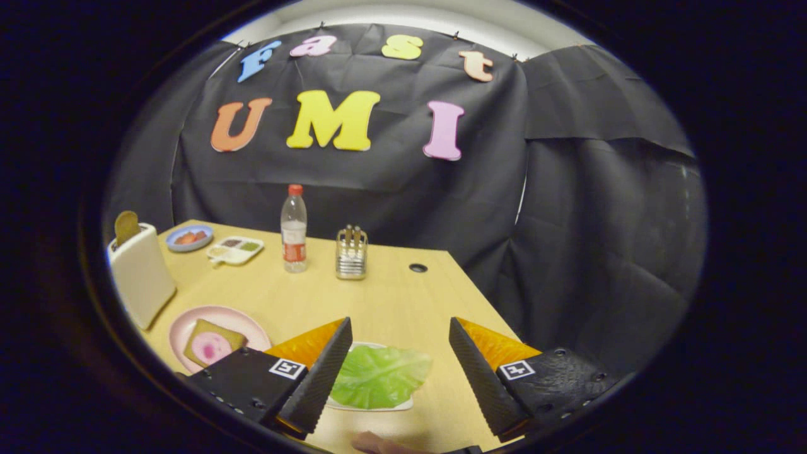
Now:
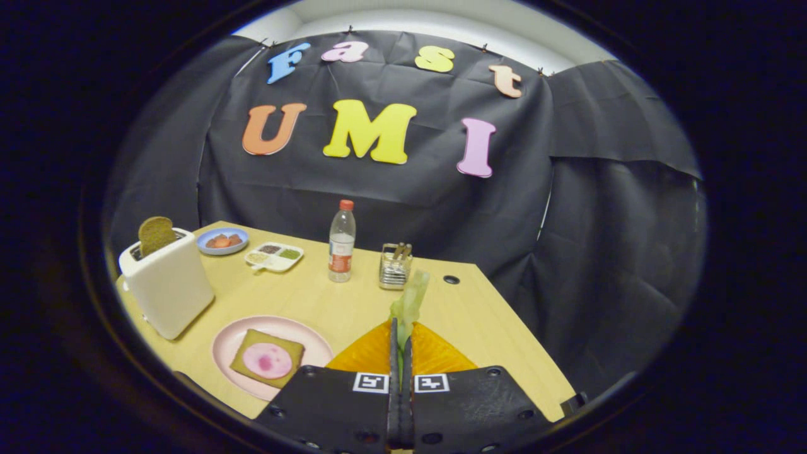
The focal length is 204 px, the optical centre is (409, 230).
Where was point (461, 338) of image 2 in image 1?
[423, 333]
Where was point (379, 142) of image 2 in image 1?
[341, 130]
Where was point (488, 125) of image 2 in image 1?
[455, 108]
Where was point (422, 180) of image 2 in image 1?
[386, 166]
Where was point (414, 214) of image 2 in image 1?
[380, 202]
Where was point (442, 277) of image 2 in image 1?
[408, 266]
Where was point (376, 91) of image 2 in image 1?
[340, 81]
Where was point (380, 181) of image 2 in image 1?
[344, 169]
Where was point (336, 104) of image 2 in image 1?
[300, 96]
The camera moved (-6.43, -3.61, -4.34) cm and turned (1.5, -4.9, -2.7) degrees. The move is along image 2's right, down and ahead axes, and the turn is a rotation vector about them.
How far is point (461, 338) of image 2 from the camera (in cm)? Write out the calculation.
Match in image 1: (423, 333)
Lens distortion: too large to triangulate
Depth: about 34.4 cm
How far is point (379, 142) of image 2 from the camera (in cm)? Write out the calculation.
Match in image 1: (341, 130)
Lens distortion: too large to triangulate
Depth: about 76.2 cm
